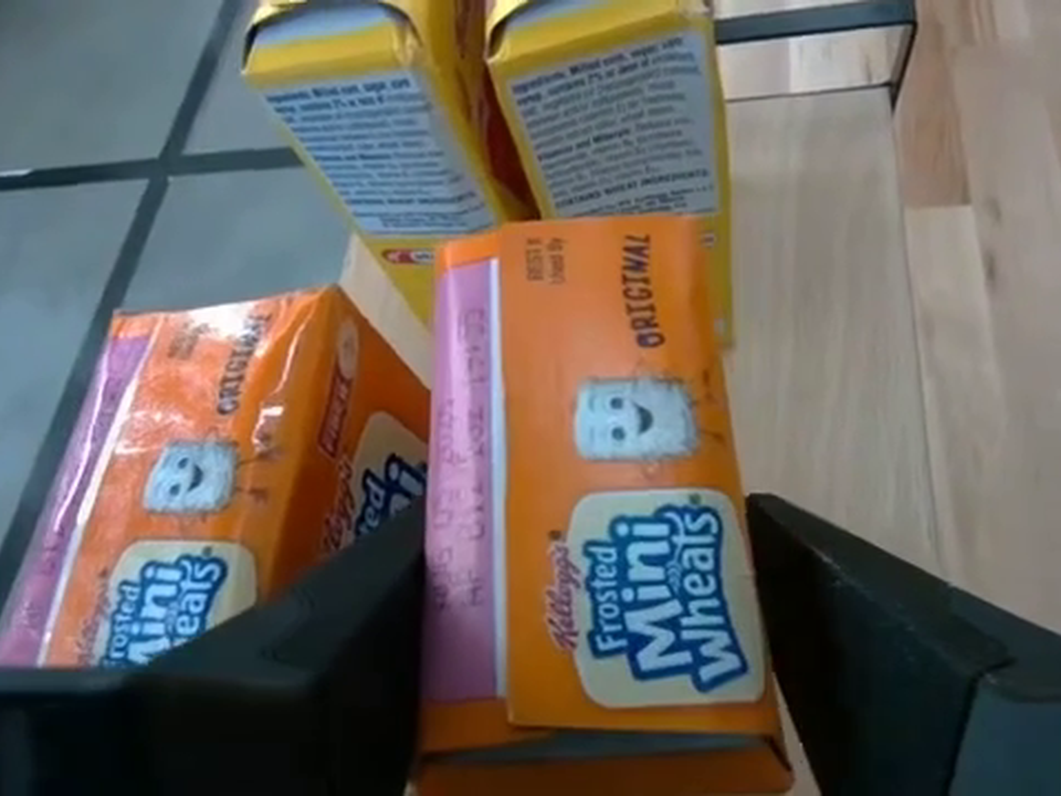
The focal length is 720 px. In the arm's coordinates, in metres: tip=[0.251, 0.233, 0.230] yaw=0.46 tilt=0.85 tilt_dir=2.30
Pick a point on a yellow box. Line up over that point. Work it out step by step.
Yellow box: at (604, 67)
Spot straight below the gripper: (607, 529)
Gap right in the image ≈ 0.007 m
Gap up in the image ≈ 0.079 m
Image right, in the arm's axes = (cos(yaw), sin(yaw)) = (cos(0.46), sin(0.46)) = (0.896, 0.444)
Image up, in the arm's axes = (-sin(yaw), cos(yaw)) = (-0.444, 0.896)
Move = gap right × image right + gap up × image up = 0.007 × (0.896, 0.444) + 0.079 × (-0.444, 0.896) = (-0.029, 0.074) m
Target = tip + move = (0.251, 0.233) + (-0.029, 0.074) = (0.222, 0.307) m
Distance to move = √((-0.029)² + 0.074²) = 0.079 m
Lined up already (within 0.02 m)? 0.079 ≥ 0.02, so no
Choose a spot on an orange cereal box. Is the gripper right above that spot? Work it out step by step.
Orange cereal box: at (244, 454)
Spot straight below the gripper: (607, 529)
Gap right in the image ≈ -0.045 m
Gap up in the image ≈ 0.007 m
Image right, in the arm's axes = (cos(yaw), sin(yaw)) = (cos(0.46), sin(0.46)) = (0.896, 0.444)
Image up, in the arm's axes = (-sin(yaw), cos(yaw)) = (-0.444, 0.896)
Move = gap right × image right + gap up × image up = -0.045 × (0.896, 0.444) + 0.007 × (-0.444, 0.896) = (-0.043, -0.014) m
Target = tip + move = (0.251, 0.233) + (-0.043, -0.014) = (0.208, 0.219) m
Distance to move = √((-0.043)² + (-0.014)²) = 0.045 m
Lined up (within 0.02 m)? 0.045 ≥ 0.02, so no
